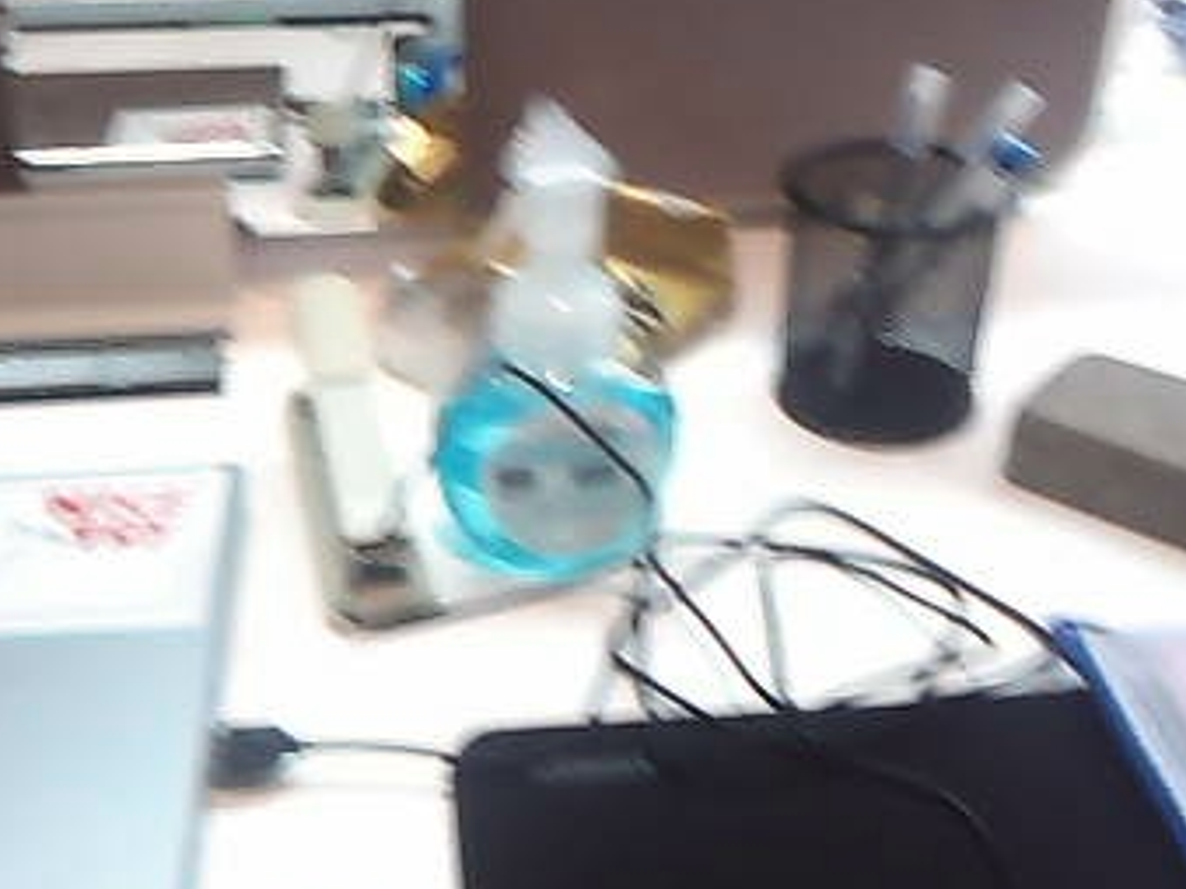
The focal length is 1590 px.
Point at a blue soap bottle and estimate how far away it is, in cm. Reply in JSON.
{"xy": [547, 505], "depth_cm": 54.4}
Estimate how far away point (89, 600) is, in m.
0.516
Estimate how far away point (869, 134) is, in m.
0.796
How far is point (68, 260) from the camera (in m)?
0.726
